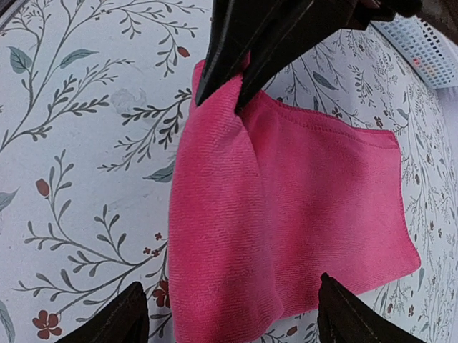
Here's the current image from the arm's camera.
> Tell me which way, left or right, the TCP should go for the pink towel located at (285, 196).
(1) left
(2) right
2
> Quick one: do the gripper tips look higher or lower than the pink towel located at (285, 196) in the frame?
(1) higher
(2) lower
2
